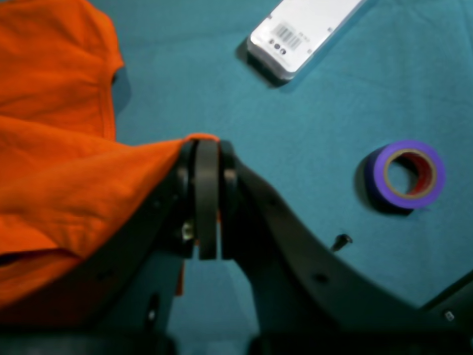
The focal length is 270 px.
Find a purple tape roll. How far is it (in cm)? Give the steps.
Pixel: (412, 150)
Edges: (398, 141), (411, 209)
Size in the image = sqrt((411 - 398)**2 + (209 - 141)**2) = 69 px
Physical size ~ 5.1 cm
Depth = focal length * physical size / size in the image = 270 * 5.1 / 69 = 20.0 cm
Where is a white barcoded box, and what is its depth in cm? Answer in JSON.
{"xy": [292, 33], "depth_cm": 21.2}
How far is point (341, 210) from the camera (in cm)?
21.9
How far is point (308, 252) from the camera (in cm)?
6.4
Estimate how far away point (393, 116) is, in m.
0.22
